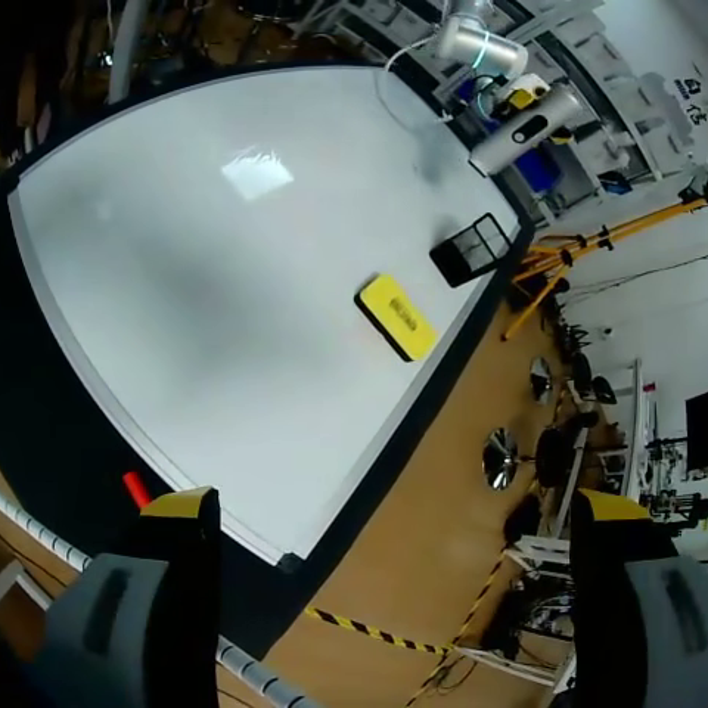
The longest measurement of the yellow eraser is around 111mm.
